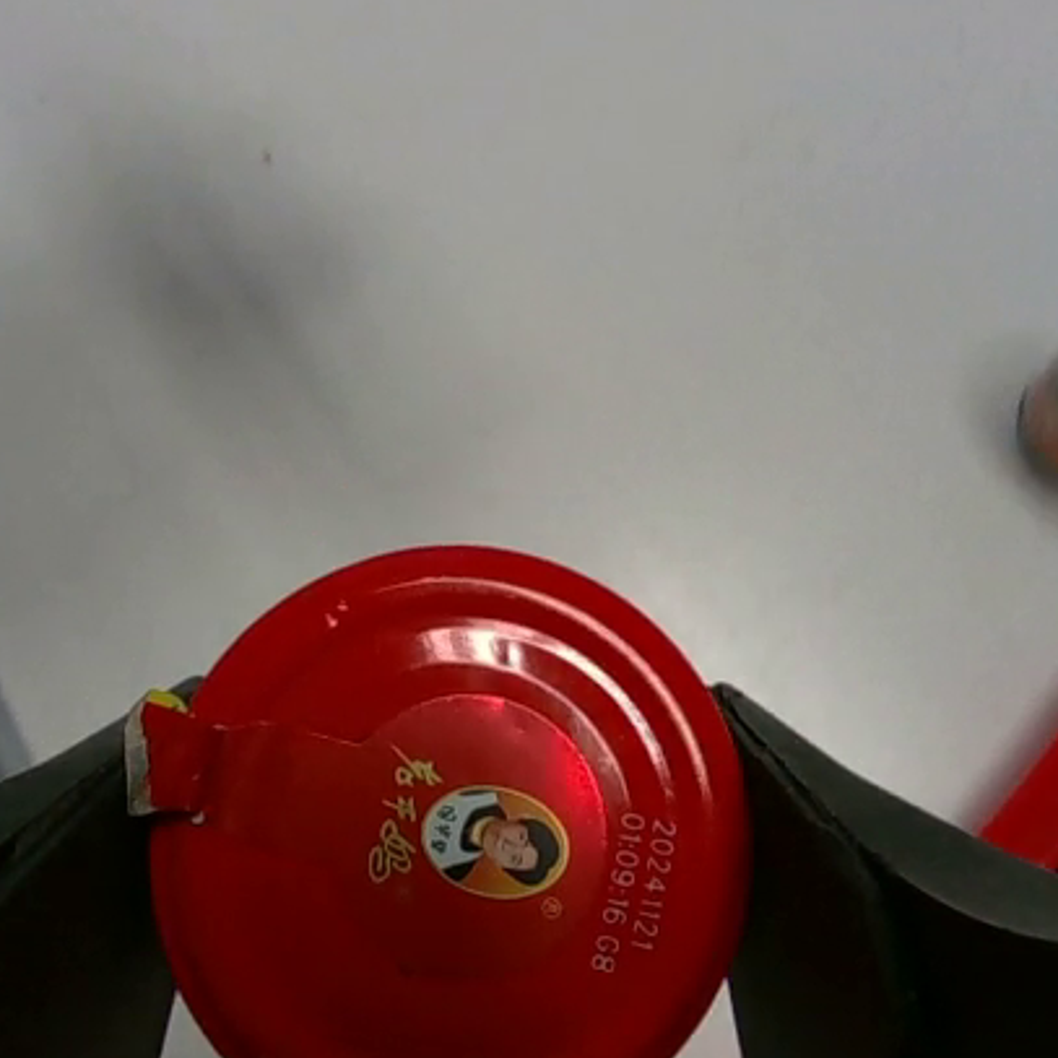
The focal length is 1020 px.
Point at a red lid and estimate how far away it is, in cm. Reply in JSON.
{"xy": [448, 877], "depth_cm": 10.2}
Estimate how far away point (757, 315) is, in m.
0.421
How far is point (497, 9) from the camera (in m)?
0.481
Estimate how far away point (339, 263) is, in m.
0.445
